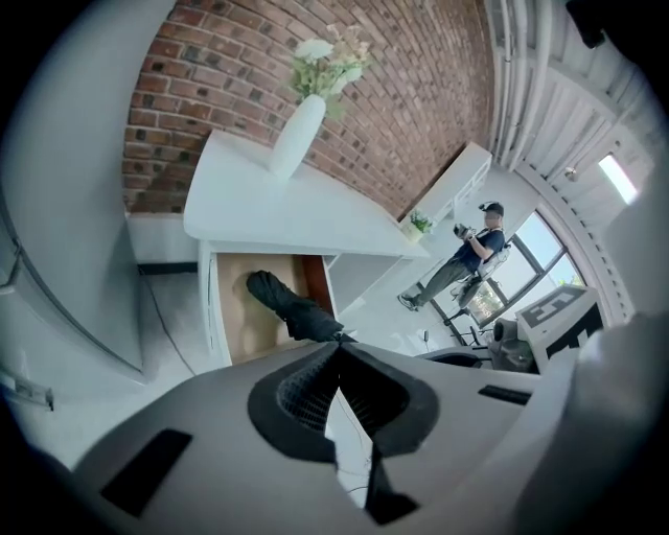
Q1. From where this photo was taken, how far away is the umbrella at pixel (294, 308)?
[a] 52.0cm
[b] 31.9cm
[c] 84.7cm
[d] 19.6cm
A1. [b] 31.9cm

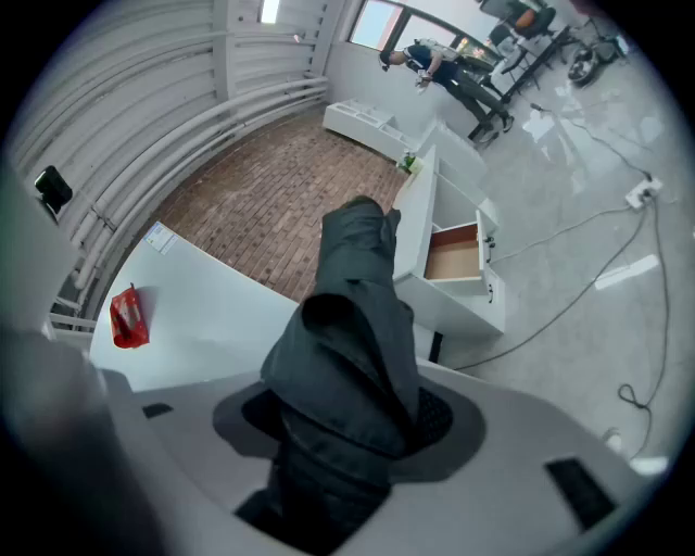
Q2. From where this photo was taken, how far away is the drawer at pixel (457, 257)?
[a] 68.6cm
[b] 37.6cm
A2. [a] 68.6cm

